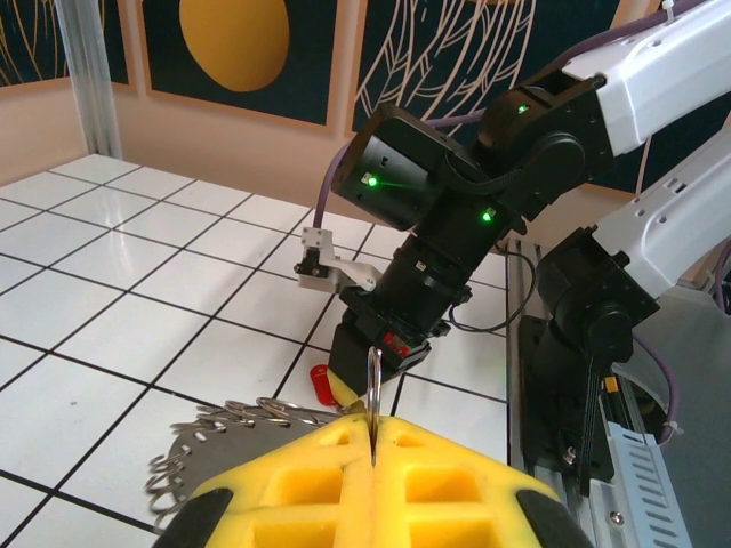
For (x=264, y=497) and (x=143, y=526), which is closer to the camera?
(x=264, y=497)

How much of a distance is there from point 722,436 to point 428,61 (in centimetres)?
54.9

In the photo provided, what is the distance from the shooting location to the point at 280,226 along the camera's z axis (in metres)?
0.637

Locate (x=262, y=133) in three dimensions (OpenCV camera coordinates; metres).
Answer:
(-0.165, -0.234, 0.734)

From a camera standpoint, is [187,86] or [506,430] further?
[187,86]

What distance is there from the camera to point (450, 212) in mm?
296

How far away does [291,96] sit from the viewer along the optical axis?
695mm

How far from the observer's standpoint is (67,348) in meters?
0.396

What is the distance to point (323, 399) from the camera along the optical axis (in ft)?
1.269

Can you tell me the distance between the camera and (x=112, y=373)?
38.0 centimetres

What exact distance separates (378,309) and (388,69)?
45.1 centimetres

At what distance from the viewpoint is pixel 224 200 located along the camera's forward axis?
2.235 ft

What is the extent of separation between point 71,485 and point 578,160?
1.262 ft

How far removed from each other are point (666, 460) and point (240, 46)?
735 millimetres

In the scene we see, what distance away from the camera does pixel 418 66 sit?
2.062 ft

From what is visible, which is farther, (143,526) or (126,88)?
(126,88)

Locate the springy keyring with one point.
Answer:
(239, 416)

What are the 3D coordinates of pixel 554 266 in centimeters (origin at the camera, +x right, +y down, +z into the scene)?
(16.3, -0.9, 38.4)
